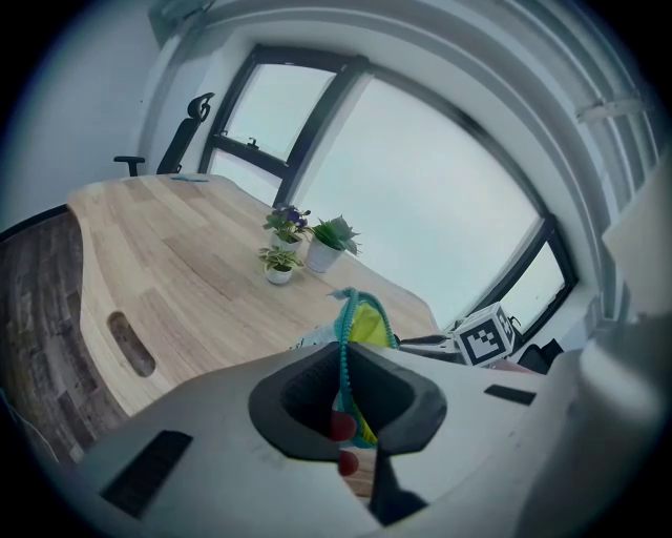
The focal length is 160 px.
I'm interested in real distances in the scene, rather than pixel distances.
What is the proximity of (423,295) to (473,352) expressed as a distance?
3.377ft

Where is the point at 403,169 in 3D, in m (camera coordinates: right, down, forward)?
(0.383, -0.584, 0.826)

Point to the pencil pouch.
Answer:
(363, 328)

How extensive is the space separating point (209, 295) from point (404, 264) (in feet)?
3.464

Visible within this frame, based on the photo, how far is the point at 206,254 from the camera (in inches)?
11.49

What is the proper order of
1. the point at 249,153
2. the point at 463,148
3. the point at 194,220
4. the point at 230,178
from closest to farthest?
the point at 194,220 < the point at 463,148 < the point at 249,153 < the point at 230,178

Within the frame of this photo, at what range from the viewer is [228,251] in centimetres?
33.9

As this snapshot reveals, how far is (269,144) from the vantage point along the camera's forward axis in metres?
0.907

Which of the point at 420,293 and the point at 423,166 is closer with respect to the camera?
the point at 423,166

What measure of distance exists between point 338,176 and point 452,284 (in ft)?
3.559

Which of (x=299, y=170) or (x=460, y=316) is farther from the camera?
(x=460, y=316)

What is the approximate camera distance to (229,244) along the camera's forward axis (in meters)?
0.360

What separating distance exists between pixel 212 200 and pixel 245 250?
13.04 inches

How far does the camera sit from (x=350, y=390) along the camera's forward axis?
0.095 metres

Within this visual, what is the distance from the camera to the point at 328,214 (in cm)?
103.9

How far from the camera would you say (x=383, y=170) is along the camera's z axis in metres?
0.856

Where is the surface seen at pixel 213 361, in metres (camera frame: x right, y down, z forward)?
(-0.173, 0.131, 0.164)

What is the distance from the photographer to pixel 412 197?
2.869ft
